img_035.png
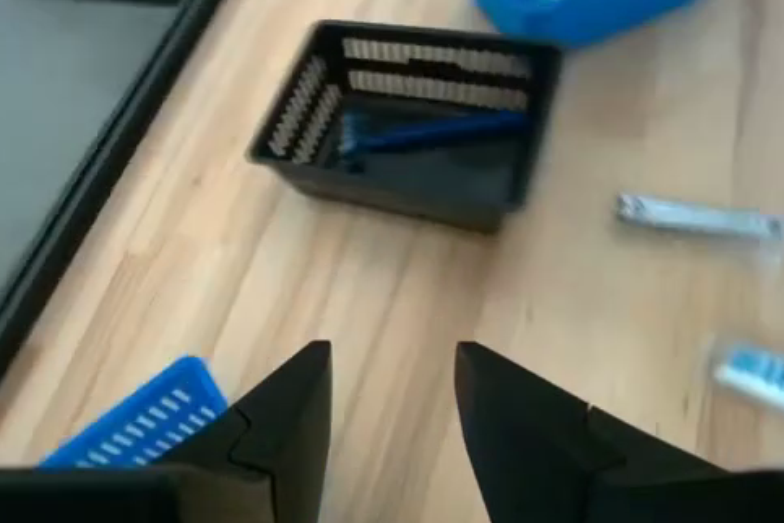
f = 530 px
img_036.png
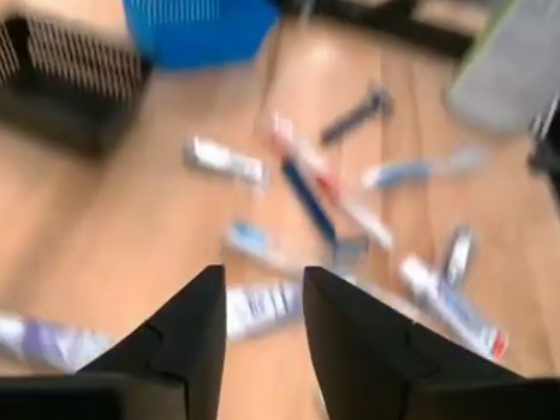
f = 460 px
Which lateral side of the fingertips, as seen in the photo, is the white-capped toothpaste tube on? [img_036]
left
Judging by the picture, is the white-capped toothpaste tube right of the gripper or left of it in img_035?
right
